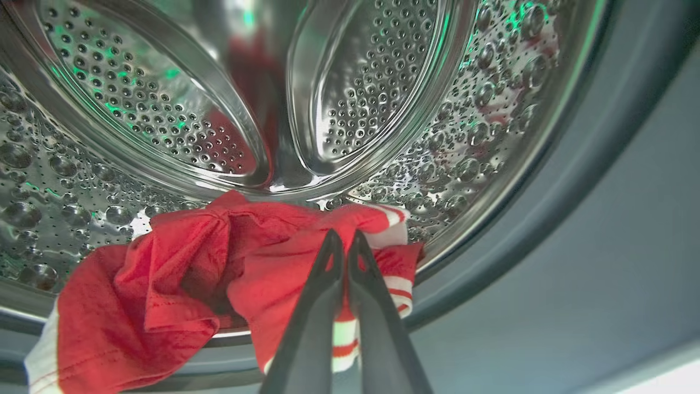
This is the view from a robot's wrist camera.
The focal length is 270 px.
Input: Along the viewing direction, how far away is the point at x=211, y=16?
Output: ~251 mm
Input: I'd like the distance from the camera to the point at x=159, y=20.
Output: ~253 mm
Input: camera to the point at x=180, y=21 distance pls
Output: ~254 mm
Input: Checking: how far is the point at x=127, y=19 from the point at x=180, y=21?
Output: ~52 mm
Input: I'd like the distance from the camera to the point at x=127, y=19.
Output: ~247 mm
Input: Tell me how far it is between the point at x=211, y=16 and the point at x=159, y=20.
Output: ~54 mm
